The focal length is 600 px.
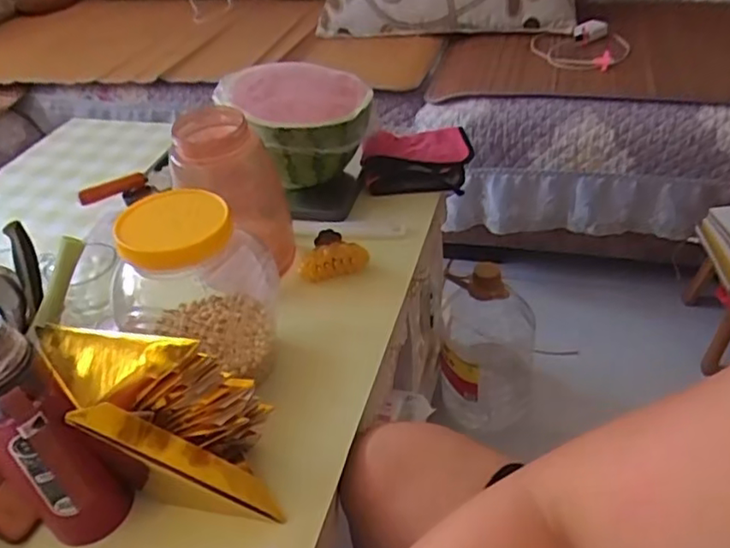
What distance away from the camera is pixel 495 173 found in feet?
4.163

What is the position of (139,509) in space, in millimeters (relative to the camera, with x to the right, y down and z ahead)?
(-193, 201, 523)

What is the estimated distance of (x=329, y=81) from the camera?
2.696ft

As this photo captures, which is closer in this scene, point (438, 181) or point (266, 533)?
point (266, 533)

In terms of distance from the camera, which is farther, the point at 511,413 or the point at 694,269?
the point at 694,269

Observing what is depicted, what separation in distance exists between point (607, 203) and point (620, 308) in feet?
0.840

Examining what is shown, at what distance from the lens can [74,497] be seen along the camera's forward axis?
46.2 cm

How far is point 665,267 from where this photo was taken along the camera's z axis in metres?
1.409

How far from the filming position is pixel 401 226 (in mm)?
801

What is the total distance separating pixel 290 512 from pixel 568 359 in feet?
2.948

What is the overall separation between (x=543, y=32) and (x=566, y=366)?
2.787ft

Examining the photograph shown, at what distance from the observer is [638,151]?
3.861 ft

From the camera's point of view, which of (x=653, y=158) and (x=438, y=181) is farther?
(x=653, y=158)

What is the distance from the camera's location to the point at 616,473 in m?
0.324

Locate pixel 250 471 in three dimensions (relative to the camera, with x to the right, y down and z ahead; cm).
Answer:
(-9.9, 17.1, 52.6)

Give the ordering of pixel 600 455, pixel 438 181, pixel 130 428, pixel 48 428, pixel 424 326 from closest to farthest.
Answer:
pixel 600 455 < pixel 48 428 < pixel 130 428 < pixel 438 181 < pixel 424 326

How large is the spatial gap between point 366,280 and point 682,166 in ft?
2.564

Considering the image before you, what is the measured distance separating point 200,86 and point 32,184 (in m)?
0.552

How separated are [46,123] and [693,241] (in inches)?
60.63

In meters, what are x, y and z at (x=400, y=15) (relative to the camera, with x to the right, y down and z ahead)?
(0.095, -0.678, 1.585)

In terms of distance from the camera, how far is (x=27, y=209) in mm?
914

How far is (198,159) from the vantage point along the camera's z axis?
628 mm

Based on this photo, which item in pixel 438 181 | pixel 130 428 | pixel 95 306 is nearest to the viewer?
pixel 130 428
